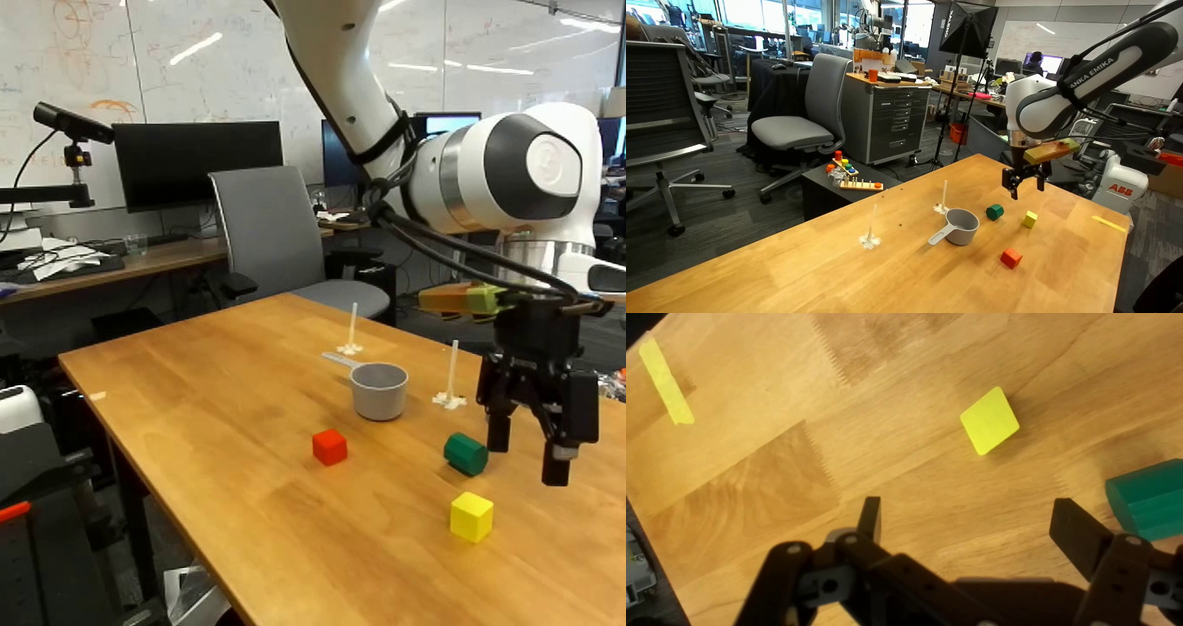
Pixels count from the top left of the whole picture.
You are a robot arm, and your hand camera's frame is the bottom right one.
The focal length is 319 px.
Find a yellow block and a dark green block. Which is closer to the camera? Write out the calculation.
Yellow block: pixel (989, 421), depth: about 19.0 cm
Dark green block: pixel (1150, 500), depth: about 16.8 cm
Compare the depths: 16.8 < 19.0
Closer: dark green block
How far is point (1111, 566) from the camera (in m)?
0.093
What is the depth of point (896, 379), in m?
0.237
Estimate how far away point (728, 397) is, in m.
0.285
